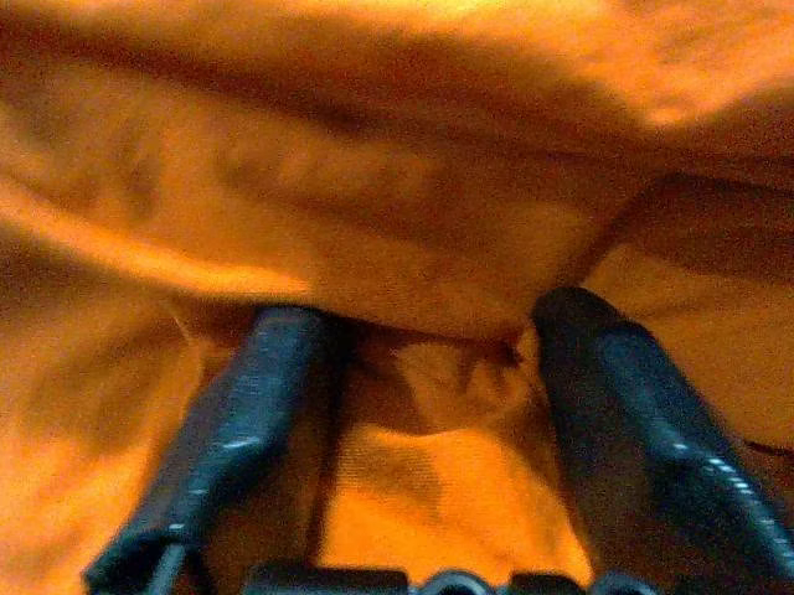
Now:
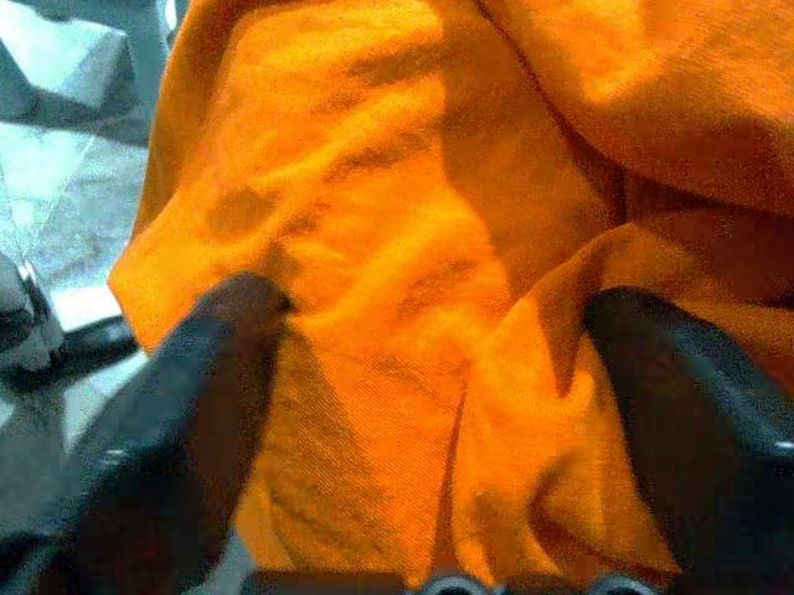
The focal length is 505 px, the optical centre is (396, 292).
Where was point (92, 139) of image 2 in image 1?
out of view
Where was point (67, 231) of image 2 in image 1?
out of view
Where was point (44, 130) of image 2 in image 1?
out of view
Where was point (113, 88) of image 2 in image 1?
out of view
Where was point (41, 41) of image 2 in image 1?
out of view
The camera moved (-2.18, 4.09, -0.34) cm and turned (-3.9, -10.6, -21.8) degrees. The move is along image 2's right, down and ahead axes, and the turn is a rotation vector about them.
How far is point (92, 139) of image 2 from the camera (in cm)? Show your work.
Match in image 1: out of view, so can't triangulate
Depth ≈ 80.0 cm
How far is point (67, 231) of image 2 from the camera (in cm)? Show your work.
Match in image 1: out of view, so can't triangulate
Depth ≈ 75.2 cm
